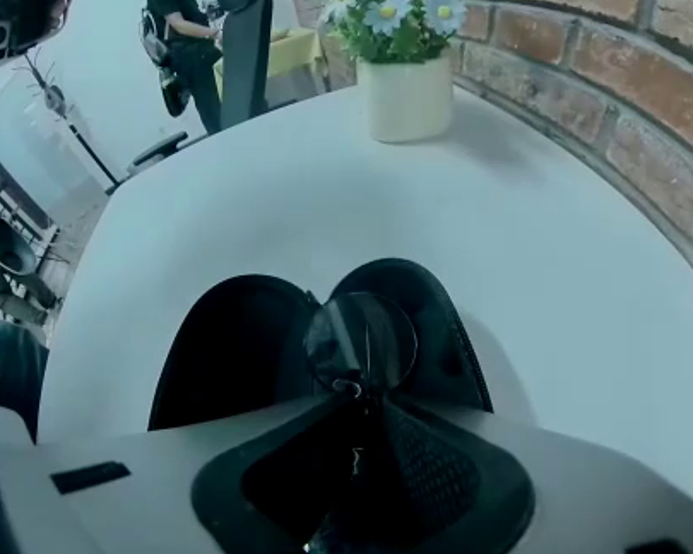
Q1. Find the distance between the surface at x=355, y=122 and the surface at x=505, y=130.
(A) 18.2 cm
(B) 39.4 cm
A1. A

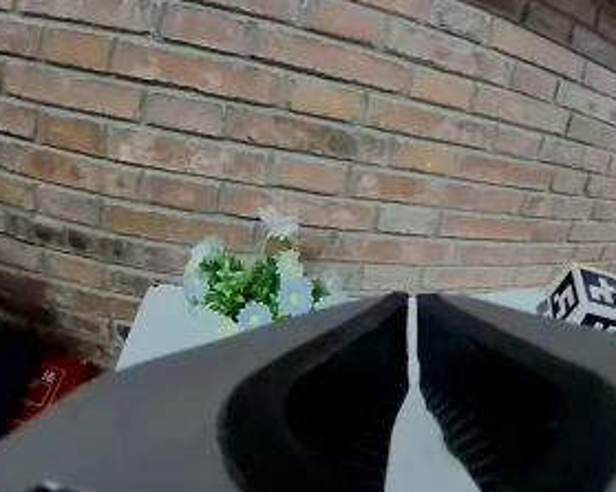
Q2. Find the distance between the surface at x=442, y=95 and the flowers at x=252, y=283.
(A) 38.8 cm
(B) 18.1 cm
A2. A

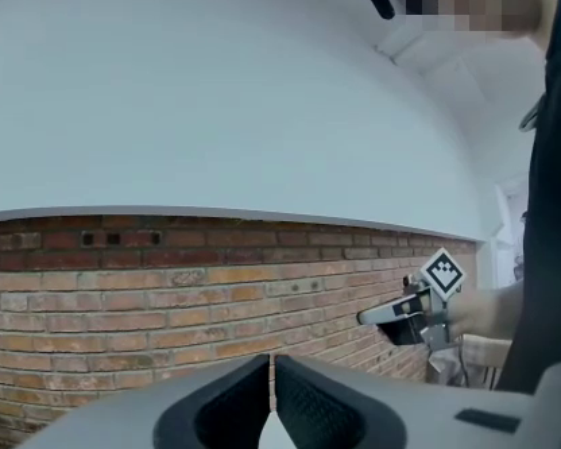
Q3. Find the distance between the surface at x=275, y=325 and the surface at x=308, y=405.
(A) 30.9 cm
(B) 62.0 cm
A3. B

